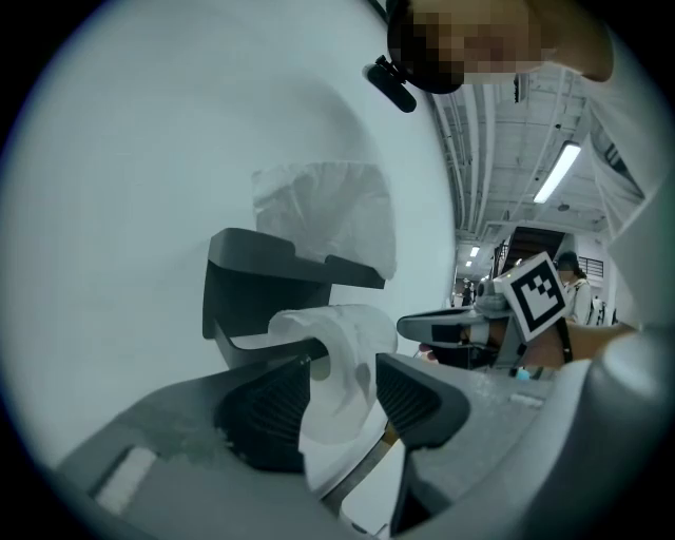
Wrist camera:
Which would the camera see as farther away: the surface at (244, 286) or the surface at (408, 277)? surface at (408, 277)
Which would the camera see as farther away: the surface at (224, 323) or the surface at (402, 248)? surface at (402, 248)
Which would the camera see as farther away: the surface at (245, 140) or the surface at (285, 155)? surface at (285, 155)
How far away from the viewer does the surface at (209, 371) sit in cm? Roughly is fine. 13
